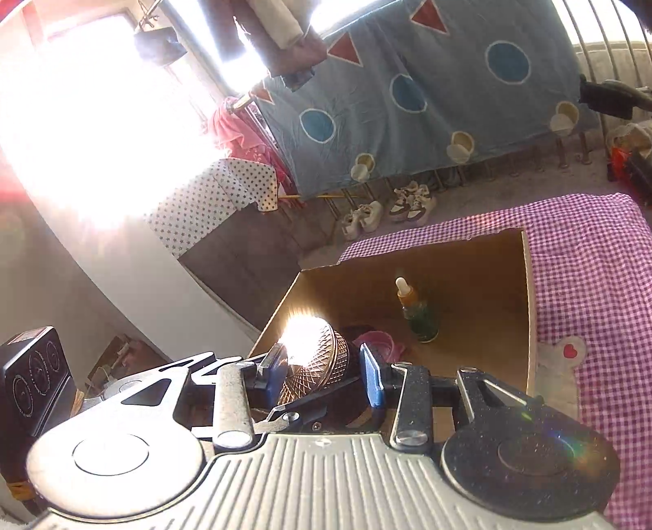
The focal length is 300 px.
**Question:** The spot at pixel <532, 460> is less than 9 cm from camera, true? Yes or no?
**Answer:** Yes.

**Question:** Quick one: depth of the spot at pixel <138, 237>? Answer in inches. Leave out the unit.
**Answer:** 34.7

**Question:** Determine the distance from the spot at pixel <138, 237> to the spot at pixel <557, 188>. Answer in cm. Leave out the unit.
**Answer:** 170.8

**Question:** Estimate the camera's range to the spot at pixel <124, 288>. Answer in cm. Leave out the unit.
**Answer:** 82.9

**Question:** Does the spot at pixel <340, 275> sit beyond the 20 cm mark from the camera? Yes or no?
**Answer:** Yes.

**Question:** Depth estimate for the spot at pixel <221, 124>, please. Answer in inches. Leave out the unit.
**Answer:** 65.1

